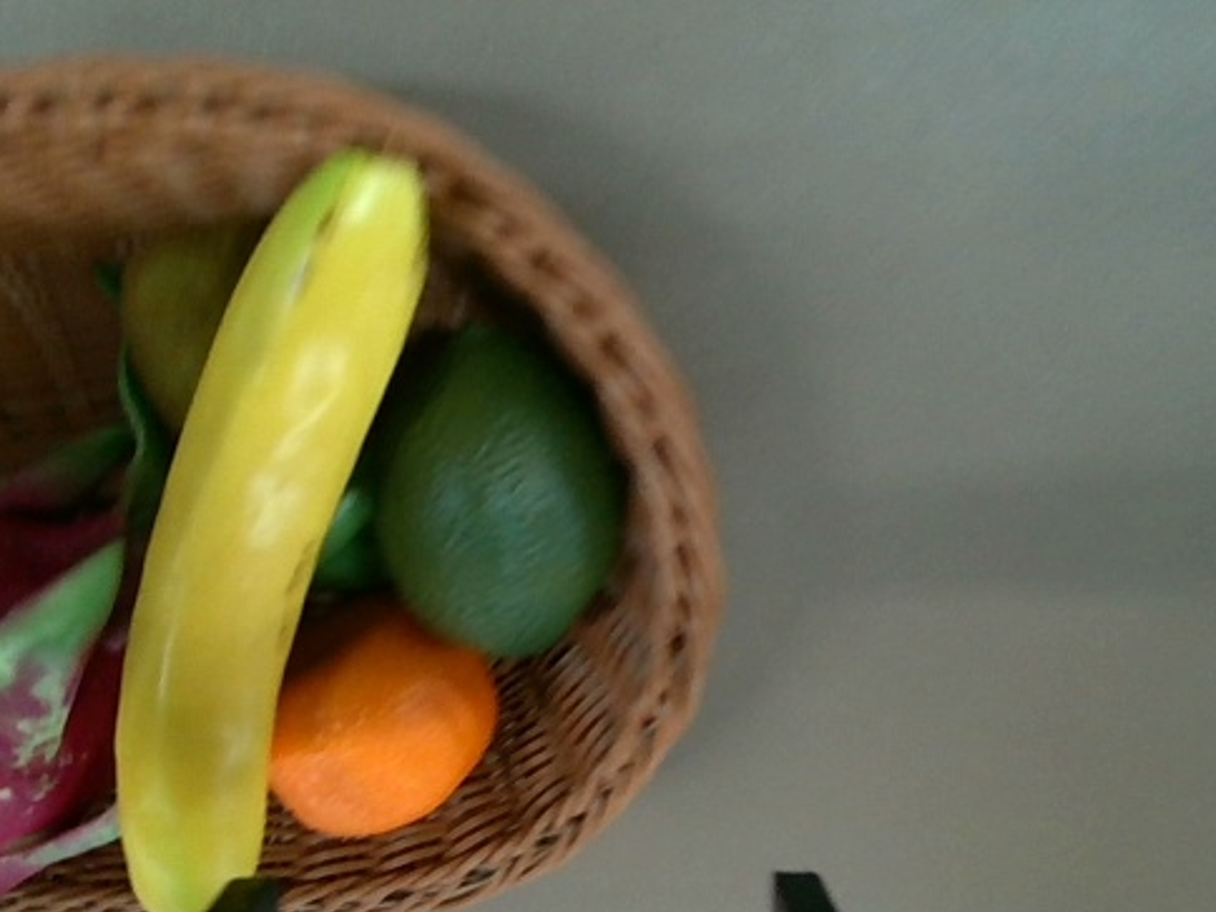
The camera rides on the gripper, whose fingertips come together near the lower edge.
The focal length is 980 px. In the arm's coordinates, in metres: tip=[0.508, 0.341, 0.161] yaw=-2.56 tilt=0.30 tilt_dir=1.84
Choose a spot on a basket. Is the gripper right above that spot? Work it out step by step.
Basket: pixel (621, 651)
Where the gripper would land: (580, 632)
Error right in the image ≈ 0.009 m
Error up in the image ≈ -0.015 m
Image right, in the arm's axes = (cos(yaw), sin(yaw)) = (cos(-2.56), sin(-2.56)) = (-0.836, -0.549)
Image up, in the arm's axes = (-sin(yaw), cos(yaw)) = (0.549, -0.836)
Move = error right × image right + error up × image up = 0.009 × (-0.836, -0.549) + (-0.015) × (0.549, -0.836) = (-0.016, 0.008) m
Target = tip + move = (0.508, 0.341) + (-0.016, 0.008) = (0.492, 0.349) m
Length of the move = √((-0.016)² + 0.008²) = 0.018 m
Lined up (within 0.02 m)? 0.018 < 0.02, so yes
